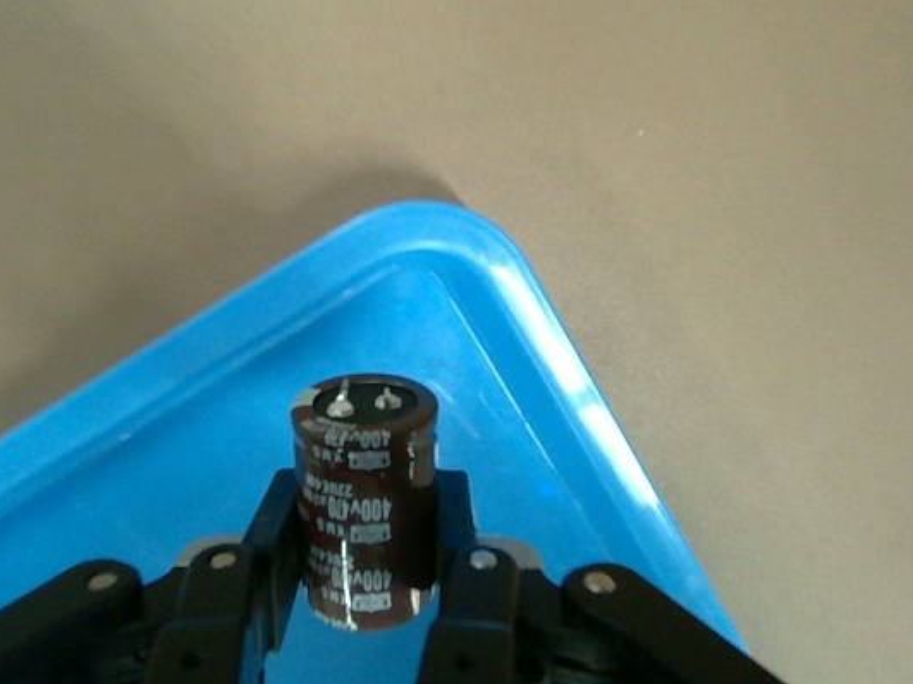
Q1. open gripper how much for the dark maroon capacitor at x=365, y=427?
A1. 3 cm

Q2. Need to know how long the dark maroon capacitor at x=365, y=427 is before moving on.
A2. 5 cm or so.

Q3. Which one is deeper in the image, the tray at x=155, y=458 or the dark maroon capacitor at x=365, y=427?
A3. The tray is more distant.

